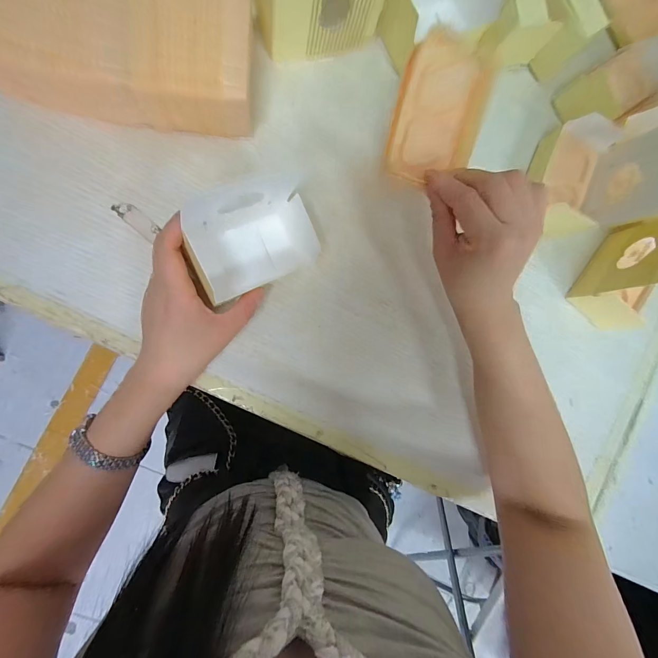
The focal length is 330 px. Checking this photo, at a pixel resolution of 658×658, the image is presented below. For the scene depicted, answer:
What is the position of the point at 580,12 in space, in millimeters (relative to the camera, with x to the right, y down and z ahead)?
(240, -302, 311)

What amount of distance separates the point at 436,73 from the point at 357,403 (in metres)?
0.297

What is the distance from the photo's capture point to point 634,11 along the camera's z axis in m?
0.368

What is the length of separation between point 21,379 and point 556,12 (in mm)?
1369

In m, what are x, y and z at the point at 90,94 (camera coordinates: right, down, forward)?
(-0.184, -0.181, 0.251)

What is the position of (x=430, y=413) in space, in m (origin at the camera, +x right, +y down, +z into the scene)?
(0.110, 0.092, 0.353)

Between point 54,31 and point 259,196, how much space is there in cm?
17.5

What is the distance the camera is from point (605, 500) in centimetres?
39.7

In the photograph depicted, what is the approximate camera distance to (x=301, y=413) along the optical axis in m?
0.335

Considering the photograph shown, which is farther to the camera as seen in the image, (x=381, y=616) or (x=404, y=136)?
(x=404, y=136)

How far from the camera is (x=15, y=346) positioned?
93.8cm

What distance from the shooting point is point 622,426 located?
15.67 inches

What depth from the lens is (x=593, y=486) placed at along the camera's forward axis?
1.287ft

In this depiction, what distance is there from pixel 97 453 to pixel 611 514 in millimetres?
564

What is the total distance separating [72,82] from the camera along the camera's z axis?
24.6 centimetres

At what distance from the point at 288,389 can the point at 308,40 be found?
344 millimetres

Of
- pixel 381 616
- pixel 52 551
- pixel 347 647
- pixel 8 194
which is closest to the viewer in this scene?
pixel 347 647

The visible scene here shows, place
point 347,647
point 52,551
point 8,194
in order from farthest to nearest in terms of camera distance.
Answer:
point 8,194, point 52,551, point 347,647

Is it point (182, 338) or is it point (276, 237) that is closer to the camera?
point (182, 338)

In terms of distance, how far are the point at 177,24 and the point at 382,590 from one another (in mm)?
440

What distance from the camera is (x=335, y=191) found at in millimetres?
338

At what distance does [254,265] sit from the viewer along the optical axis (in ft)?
1.021
